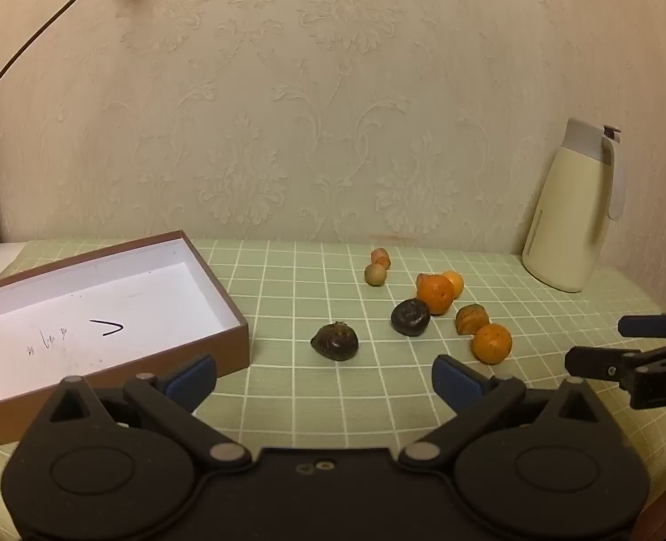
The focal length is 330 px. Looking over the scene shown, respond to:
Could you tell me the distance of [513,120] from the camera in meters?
0.44

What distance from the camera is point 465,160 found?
47.2 cm

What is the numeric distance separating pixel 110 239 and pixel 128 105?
0.686 feet

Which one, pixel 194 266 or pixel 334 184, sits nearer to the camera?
pixel 194 266

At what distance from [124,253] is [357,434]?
0.33 metres

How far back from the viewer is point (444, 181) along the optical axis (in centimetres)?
48.6

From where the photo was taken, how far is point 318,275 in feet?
1.35

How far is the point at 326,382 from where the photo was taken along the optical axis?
0.863 ft

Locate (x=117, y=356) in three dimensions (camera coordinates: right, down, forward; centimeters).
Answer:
(-19.5, 7.7, 24.7)

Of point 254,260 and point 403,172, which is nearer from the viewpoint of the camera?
point 254,260

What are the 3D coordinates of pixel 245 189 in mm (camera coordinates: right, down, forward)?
(-127, -118, 462)

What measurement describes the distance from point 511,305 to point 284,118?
395mm

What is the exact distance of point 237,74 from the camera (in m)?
0.38

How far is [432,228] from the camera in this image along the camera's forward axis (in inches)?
20.65

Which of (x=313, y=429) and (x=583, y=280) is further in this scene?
(x=583, y=280)

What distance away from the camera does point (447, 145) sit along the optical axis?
0.46 m

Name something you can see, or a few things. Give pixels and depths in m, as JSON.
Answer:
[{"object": "cream thermos jug", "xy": [570, 213], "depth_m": 0.394}, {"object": "green checked tablecloth", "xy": [290, 404], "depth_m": 0.239}]

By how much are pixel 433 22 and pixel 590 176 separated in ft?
1.03
